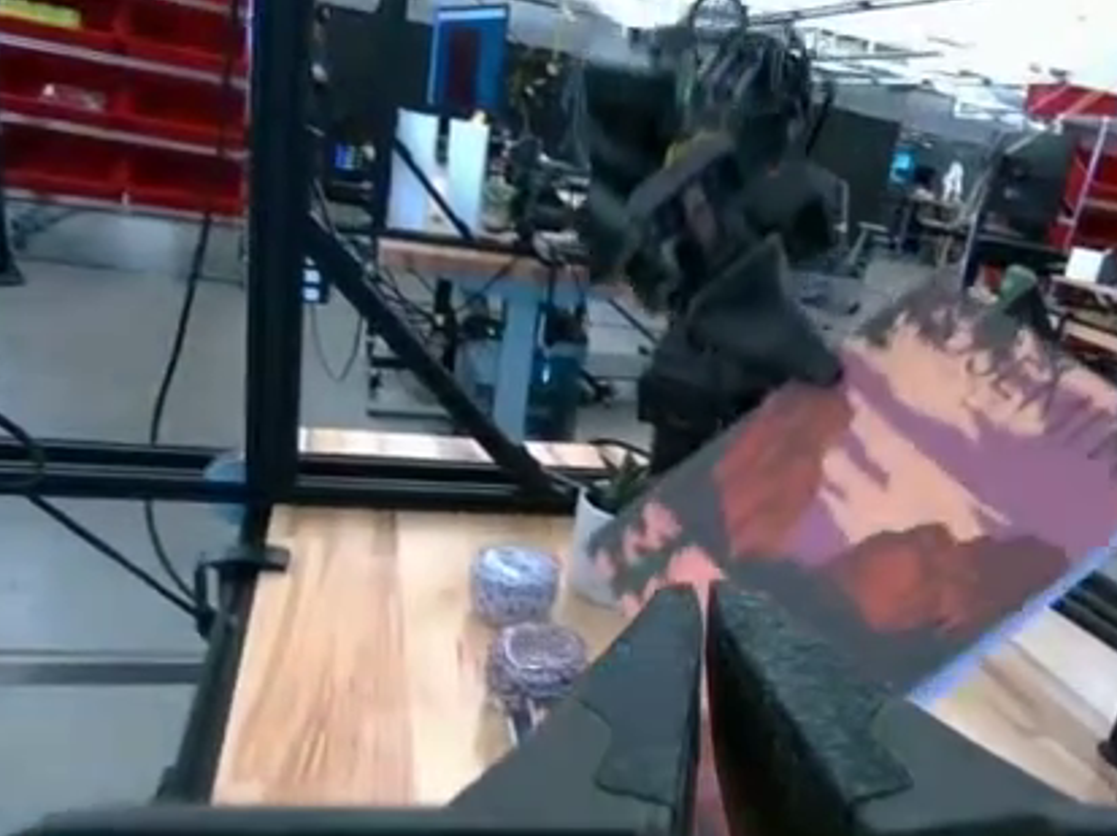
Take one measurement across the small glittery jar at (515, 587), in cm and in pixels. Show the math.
True size ≈ 5.8 cm
Opposite edges: (471, 587), (558, 587)
Apparent size = 558 - 471 = 87 px
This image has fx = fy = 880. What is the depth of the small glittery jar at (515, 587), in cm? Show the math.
Distance = focal length * true size / apparent size = 880 * 5.8 / 87 = 58.7 cm
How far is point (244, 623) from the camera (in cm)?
55.8
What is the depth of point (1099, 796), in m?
0.54
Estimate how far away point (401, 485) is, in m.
0.76
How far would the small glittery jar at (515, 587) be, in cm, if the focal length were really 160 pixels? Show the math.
Distance = focal length * true size / apparent size = 160 * 5.8 / 87 = 10.7 cm
